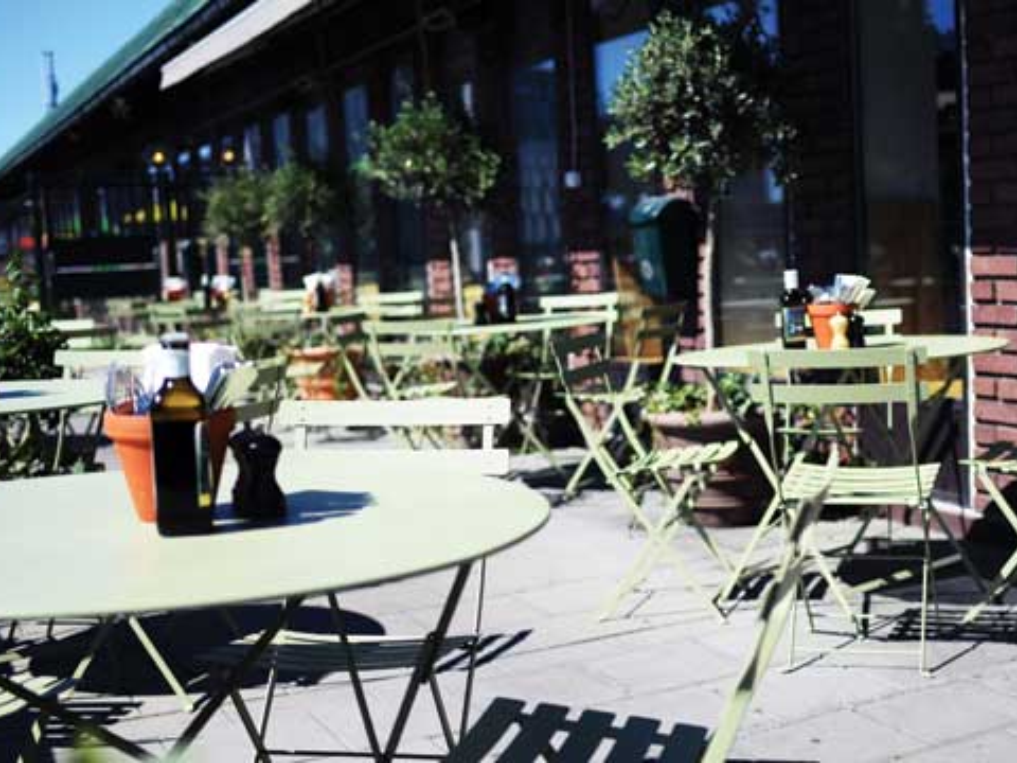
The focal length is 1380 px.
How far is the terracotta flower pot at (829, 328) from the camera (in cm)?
436.9
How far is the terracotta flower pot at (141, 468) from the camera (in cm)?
217.8
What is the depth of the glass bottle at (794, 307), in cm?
451.2
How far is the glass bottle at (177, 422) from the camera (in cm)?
210.2
